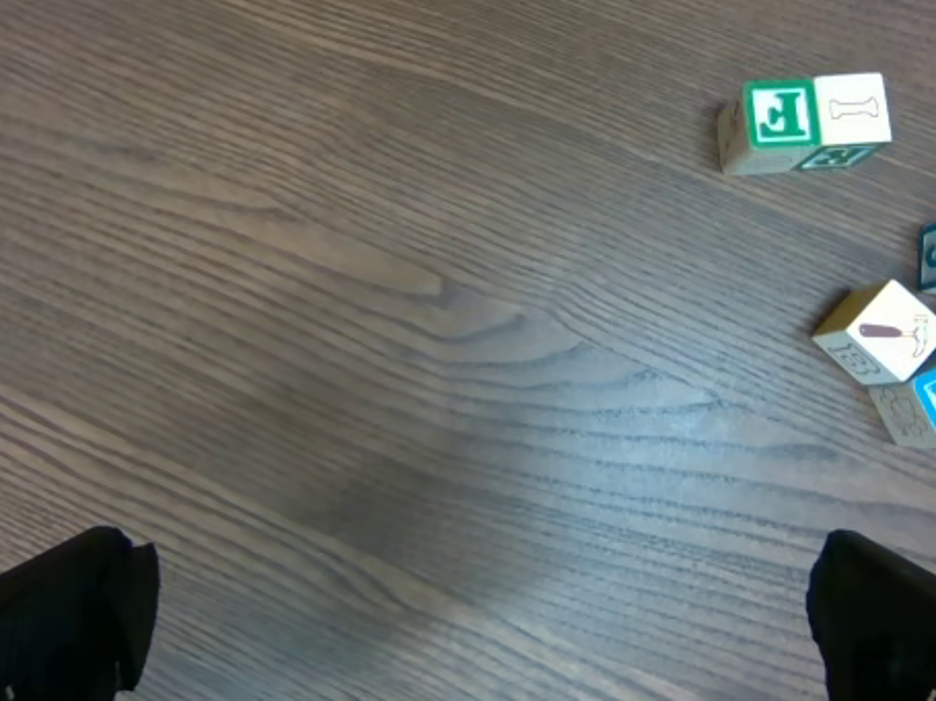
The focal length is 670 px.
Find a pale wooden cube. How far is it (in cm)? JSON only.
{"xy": [881, 331], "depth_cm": 26.5}
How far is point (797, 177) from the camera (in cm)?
30.4
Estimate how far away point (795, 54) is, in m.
0.312
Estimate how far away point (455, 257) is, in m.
0.301
